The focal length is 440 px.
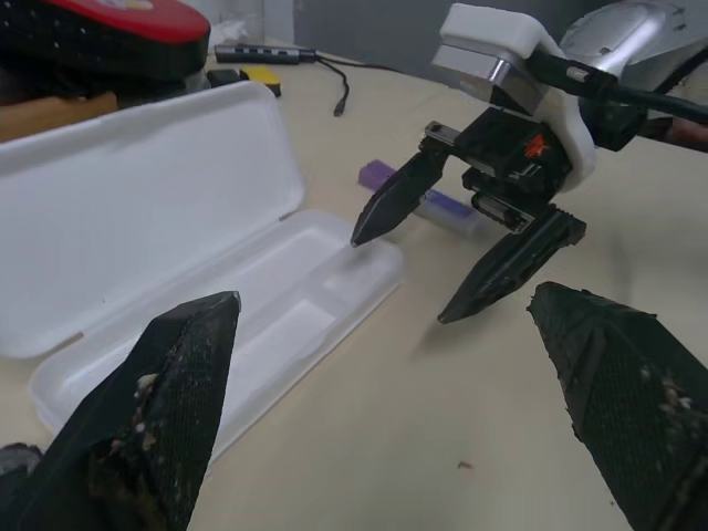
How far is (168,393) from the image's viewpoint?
0.065 metres

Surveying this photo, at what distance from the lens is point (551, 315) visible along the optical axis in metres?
0.093

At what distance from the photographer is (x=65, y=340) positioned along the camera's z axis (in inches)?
8.51

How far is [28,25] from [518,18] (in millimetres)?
400

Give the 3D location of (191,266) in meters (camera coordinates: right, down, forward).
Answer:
(-0.097, -0.002, 0.267)

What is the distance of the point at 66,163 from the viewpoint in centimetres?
20.9

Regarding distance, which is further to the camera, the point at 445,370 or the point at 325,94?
the point at 325,94

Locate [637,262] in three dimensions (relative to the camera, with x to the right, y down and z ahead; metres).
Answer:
(0.206, -0.005, 0.315)

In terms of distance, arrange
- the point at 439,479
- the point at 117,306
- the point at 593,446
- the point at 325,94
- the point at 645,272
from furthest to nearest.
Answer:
1. the point at 325,94
2. the point at 645,272
3. the point at 117,306
4. the point at 439,479
5. the point at 593,446

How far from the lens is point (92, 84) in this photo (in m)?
0.423

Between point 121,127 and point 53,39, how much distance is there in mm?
243

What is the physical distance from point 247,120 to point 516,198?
17.2 cm

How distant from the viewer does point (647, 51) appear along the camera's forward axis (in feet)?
0.707

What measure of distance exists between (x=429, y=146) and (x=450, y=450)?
0.166 meters

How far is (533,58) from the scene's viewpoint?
177 millimetres

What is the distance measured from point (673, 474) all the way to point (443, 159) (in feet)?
0.741

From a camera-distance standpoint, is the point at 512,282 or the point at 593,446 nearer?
the point at 593,446

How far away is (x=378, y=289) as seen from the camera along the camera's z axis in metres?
0.260

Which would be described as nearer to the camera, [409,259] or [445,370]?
[445,370]

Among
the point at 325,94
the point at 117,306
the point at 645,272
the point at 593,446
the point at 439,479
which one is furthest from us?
the point at 325,94

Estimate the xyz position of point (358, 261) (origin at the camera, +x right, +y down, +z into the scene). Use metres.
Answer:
(0.004, -0.005, 0.281)

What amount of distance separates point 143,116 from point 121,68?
0.841 ft

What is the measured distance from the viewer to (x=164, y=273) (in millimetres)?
256
